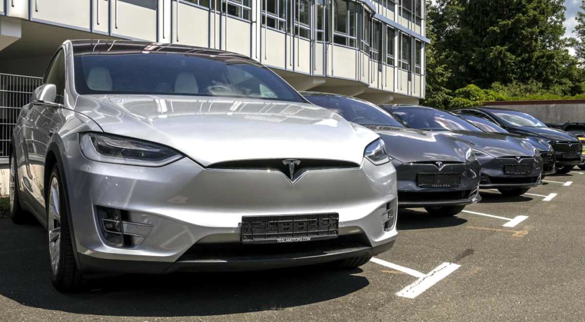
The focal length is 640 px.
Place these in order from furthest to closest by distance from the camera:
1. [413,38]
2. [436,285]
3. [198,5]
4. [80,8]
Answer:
[413,38] > [198,5] > [80,8] > [436,285]

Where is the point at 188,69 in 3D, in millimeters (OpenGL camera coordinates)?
(-768, 673, -4699)

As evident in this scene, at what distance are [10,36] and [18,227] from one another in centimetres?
836

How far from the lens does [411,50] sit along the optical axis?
118 ft

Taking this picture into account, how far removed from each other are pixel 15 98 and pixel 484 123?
8.00 metres

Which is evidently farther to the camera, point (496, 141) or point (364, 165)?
point (496, 141)

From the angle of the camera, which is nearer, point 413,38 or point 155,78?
point 155,78

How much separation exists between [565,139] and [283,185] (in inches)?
495

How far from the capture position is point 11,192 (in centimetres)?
637

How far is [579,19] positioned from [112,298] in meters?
66.0

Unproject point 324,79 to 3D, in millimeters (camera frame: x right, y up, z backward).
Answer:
(1242, 3145, -24562)

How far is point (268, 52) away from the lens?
21109 mm

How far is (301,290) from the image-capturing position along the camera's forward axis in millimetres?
3922

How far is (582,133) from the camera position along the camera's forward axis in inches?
677

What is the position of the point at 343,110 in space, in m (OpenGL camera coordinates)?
(0.59, 0.60, -7.47)

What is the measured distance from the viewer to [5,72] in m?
19.4

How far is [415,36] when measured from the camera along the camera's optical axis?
36.3 meters

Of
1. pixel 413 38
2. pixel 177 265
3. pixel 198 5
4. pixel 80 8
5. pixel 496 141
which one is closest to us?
pixel 177 265

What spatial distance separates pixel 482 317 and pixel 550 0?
55.9 meters

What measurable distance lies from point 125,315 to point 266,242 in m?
0.84

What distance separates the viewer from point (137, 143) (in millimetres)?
3283

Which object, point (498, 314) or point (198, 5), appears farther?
point (198, 5)

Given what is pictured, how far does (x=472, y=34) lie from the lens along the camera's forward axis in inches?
2117
